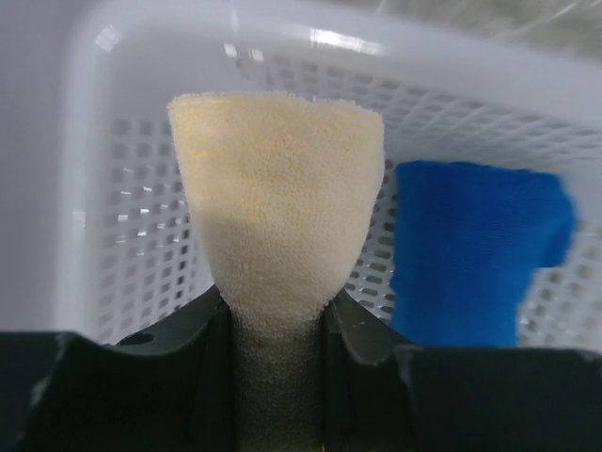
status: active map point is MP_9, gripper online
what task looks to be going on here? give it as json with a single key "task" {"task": "moving cloths into or out of a basket"}
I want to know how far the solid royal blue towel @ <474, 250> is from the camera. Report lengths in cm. about 17.3 cm
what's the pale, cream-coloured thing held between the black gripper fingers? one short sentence it's a piece of soft cloth.
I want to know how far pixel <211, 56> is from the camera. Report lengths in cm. about 14.4 cm
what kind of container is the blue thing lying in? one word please basket
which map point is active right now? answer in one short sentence the active map point is MP_9.
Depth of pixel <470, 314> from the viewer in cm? about 18.3 cm
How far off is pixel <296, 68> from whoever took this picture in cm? about 14.7 cm
